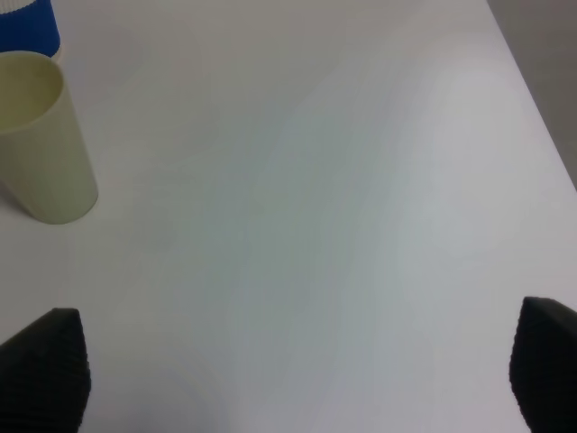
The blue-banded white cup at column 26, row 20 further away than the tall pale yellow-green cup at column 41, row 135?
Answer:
yep
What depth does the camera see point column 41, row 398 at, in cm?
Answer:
~9.6 centimetres
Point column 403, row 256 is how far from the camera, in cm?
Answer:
~39.0 centimetres
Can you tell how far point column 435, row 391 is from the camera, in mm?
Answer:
~330 millimetres
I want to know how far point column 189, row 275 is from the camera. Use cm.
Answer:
~37.5 centimetres
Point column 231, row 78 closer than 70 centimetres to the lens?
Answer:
yep
